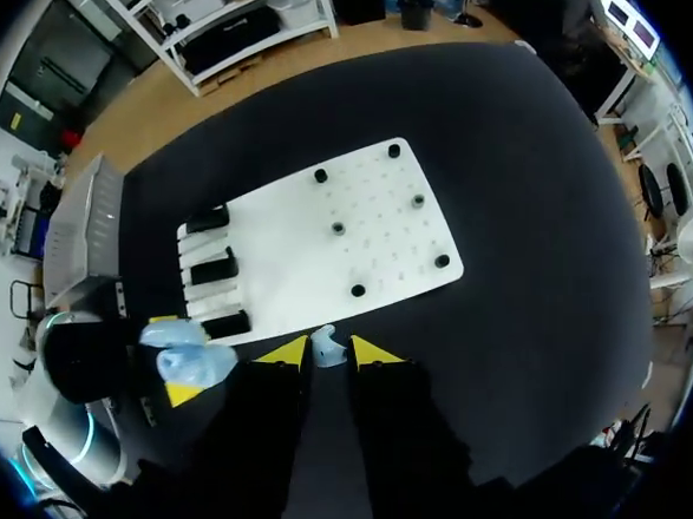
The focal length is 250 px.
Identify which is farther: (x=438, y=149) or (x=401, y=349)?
(x=438, y=149)

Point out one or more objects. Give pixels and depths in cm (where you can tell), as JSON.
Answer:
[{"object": "white board", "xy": [279, 250], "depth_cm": 24.4}, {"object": "small pale earbud", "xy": [326, 343]}]

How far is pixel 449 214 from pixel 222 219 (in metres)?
0.235

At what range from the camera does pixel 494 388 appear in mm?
196

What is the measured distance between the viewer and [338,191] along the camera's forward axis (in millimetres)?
245

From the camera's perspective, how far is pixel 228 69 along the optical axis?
4.313 feet

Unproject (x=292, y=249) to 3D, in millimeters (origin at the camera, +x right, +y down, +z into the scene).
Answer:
(-53, -10, 242)

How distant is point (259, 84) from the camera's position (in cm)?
127.9

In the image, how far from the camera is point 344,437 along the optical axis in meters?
0.209

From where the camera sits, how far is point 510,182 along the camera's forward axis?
225 millimetres

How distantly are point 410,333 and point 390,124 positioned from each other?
0.742 ft

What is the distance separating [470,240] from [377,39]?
70.72 inches

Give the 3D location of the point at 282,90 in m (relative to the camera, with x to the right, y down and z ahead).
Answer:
(-0.091, -0.243, 0.291)

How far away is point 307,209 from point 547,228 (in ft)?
0.875

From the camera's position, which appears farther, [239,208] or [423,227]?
[239,208]

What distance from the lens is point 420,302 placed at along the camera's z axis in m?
0.222

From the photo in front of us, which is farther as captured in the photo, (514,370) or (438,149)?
(438,149)

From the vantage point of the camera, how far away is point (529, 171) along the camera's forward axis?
8.78 inches
